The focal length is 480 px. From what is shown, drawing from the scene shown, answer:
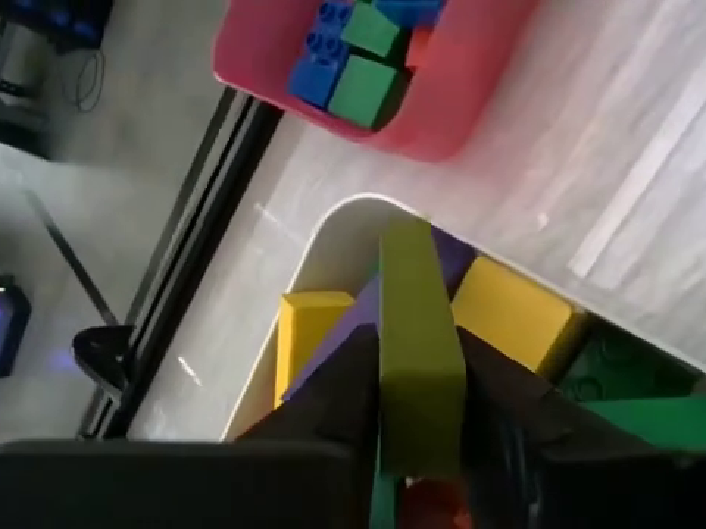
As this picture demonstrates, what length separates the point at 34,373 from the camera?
7.925ft

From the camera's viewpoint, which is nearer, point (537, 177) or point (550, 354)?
point (550, 354)

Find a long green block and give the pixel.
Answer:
(415, 316)

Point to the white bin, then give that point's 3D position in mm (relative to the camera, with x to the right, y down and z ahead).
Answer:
(344, 218), at (-3, -16, 167)

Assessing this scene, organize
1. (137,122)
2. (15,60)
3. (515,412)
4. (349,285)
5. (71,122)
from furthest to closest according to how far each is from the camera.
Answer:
1. (15,60)
2. (71,122)
3. (137,122)
4. (349,285)
5. (515,412)

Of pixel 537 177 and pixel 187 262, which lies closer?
pixel 537 177

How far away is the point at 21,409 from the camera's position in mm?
2474

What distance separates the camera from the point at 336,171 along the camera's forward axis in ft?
0.904

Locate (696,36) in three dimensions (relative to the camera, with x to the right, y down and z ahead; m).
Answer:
(0.129, -0.086, 0.178)

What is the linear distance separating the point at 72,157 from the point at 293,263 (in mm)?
2531

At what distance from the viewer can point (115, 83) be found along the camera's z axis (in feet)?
7.090

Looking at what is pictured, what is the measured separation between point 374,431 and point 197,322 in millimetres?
285

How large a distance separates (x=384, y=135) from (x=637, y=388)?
118 millimetres

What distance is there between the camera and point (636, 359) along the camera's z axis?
0.468 ft

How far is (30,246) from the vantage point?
101.28 inches

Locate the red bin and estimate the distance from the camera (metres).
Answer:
(459, 110), 0.204 metres

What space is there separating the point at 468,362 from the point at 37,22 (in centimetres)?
269.5

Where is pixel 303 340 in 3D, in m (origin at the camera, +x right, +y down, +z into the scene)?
(-0.017, 0.026, 0.166)

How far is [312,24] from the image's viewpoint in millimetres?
261

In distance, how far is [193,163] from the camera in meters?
1.759
